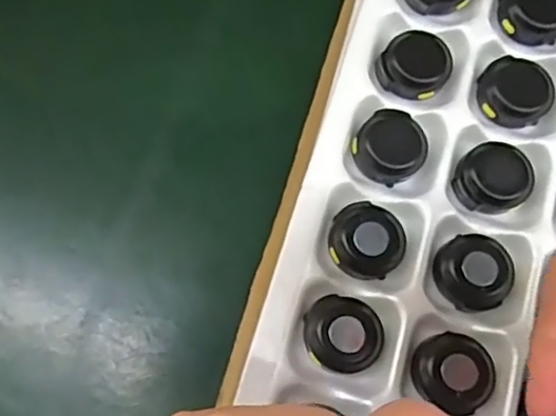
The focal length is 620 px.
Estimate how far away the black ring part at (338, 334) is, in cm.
24.7
